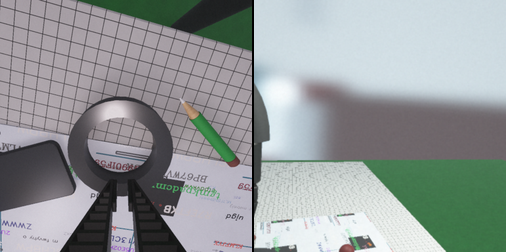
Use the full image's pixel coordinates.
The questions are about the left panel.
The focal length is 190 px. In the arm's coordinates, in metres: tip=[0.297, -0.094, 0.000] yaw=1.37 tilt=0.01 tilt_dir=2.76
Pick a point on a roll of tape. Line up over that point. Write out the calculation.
Roll of tape: at (101, 173)
Going straight down, the gripper lands at: (121, 135)
Offset right in the image ≈ -0.025 m
Offset up in the image ≈ -0.040 m
Image right, in the arm's axes = (cos(yaw), sin(yaw)) = (cos(1.37), sin(1.37)) = (0.199, 0.980)
Image up, in the arm's axes = (-sin(yaw), cos(yaw)) = (-0.980, 0.199)
Move = offset right · image right + offset up · image up = -0.025 · (0.199, 0.980) + (-0.040) · (-0.980, 0.199) = (0.034, -0.032) m
Target = tip + move = (0.297, -0.094) + (0.034, -0.032) = (0.331, -0.126) m
Length of the move = √(0.034² + (-0.032)²) = 0.047 m
Lined up to begin with (within 0.02 m)? 0.047 ≥ 0.02, so no
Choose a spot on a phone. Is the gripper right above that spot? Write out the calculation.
Phone: at (11, 179)
Going straight down, the gripper lands at: (121, 135)
Offset right in the image ≈ -0.132 m
Offset up in the image ≈ -0.051 m
Image right, in the arm's axes = (cos(yaw), sin(yaw)) = (cos(1.37), sin(1.37)) = (0.199, 0.980)
Image up, in the arm's axes = (-sin(yaw), cos(yaw)) = (-0.980, 0.199)
Move = offset right · image right + offset up · image up = -0.132 · (0.199, 0.980) + (-0.051) · (-0.980, 0.199) = (0.024, -0.140) m
Target = tip + move = (0.297, -0.094) + (0.024, -0.140) = (0.321, -0.234) m
Length of the move = √(0.024² + (-0.140)²) = 0.142 m
Lined up (within 0.02 m)? 0.142 ≥ 0.02, so no
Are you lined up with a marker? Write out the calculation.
Marker: at (211, 135)
Going straight down, the gripper lands at: (121, 135)
Offset right in the image ≈ 0.095 m
Offset up in the image ≈ 0.006 m
Image right, in the arm's axes = (cos(yaw), sin(yaw)) = (cos(1.37), sin(1.37)) = (0.199, 0.980)
Image up, in the arm's axes = (-sin(yaw), cos(yaw)) = (-0.980, 0.199)
Move = offset right · image right + offset up · image up = 0.095 · (0.199, 0.980) + 0.006 · (-0.980, 0.199) = (0.013, 0.094) m
Target = tip + move = (0.297, -0.094) + (0.013, 0.094) = (0.310, 0.000) m
Length of the move = √(0.013² + 0.094²) = 0.095 m
Lined up (within 0.02 m)? 0.095 ≥ 0.02, so no
